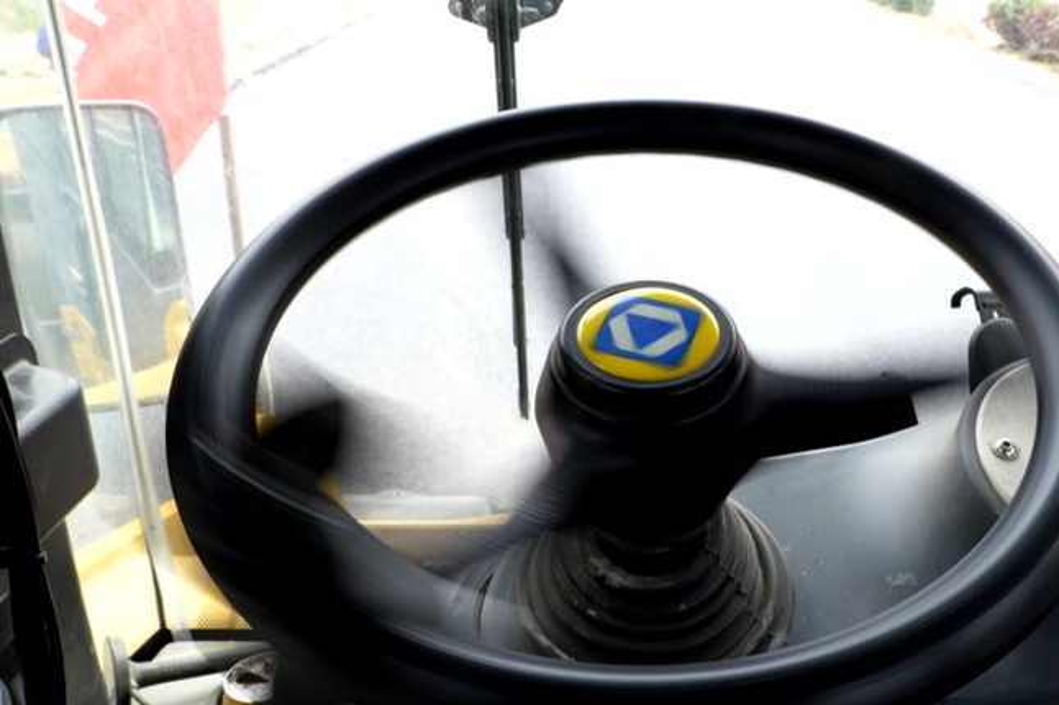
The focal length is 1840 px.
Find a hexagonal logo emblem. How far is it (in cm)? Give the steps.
Location: (648, 332)
Edge pixels: (599, 332), (697, 328)
Apparent size = √((697 - 599)² + (332 - 328)²) = 98 px
Actual size ≈ 4.5 cm
Depth = focal length · actual size / apparent size = 1840 · 4.5 / 98 = 84.5 cm
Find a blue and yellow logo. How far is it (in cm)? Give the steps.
Location: (648, 335)
Edge pixels: (576, 335), (718, 335)
Apparent size = 718 - 576 = 142 px
Actual size ≈ 6.5 cm
Depth = focal length · actual size / apparent size = 1840 · 6.5 / 142 = 84.2 cm
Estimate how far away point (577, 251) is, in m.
0.988
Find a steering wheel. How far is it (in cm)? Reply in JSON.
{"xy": [574, 699], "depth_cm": 67.9}
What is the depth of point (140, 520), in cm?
123.5
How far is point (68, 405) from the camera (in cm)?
89.8
